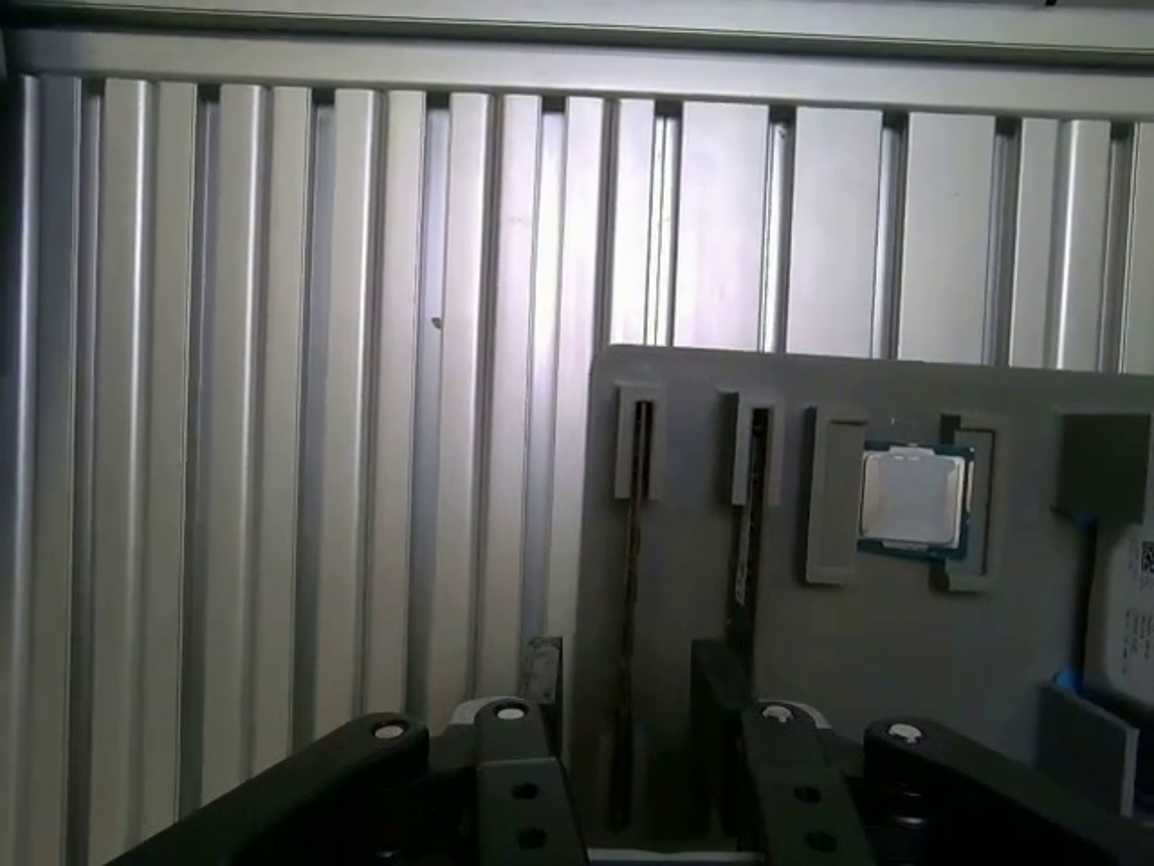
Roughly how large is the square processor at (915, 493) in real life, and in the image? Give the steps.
Physical size ~ 3.7 cm
Opposite edges: (912, 556), (918, 444)
Size in the image = sqrt((918 - 912)**2 + (556 - 444)**2) = 112 px
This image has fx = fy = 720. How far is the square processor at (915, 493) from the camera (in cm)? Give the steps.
Depth = focal length * physical size / size in the image = 720 * 3.7 / 112 = 23.8 cm
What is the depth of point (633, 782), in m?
0.24
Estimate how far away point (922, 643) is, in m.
0.24
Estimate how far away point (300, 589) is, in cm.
25.1
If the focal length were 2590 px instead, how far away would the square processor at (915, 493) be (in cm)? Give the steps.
Depth = focal length * physical size / size in the image = 2590 * 3.7 / 112 = 85.6 cm
